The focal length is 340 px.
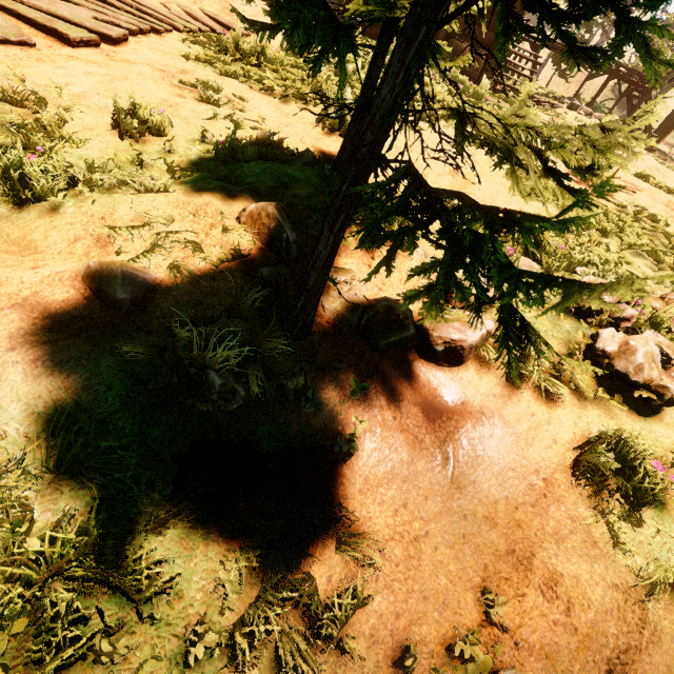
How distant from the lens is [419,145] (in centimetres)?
484

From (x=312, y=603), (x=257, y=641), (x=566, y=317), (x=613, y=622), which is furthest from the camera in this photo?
(x=566, y=317)

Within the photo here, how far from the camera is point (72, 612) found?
1.20m

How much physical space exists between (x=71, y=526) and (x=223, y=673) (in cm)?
90

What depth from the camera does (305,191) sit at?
296 centimetres

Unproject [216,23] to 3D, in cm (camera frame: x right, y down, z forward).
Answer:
(-235, -610, 657)

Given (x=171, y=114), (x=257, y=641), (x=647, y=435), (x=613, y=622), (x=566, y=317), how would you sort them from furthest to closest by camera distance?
(x=171, y=114), (x=566, y=317), (x=647, y=435), (x=613, y=622), (x=257, y=641)

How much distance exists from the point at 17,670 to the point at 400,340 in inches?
86.1

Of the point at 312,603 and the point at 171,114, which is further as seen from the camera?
the point at 171,114

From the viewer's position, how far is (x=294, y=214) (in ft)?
8.89

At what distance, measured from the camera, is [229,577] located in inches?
60.0

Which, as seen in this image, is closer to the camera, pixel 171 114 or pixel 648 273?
pixel 171 114

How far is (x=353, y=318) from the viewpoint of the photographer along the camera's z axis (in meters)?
2.21

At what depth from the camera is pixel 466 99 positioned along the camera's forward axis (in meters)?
6.86

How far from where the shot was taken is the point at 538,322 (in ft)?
9.50

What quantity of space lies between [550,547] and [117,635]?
228 cm

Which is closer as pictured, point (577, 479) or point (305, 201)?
point (577, 479)

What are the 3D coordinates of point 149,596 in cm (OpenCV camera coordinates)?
(-79, 109, 141)

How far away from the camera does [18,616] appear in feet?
3.87

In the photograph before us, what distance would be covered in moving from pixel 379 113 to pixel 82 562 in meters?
2.06

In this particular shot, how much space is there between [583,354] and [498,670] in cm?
227

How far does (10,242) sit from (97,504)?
1.93m

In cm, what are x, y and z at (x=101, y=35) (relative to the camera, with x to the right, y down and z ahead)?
(-279, -358, 400)
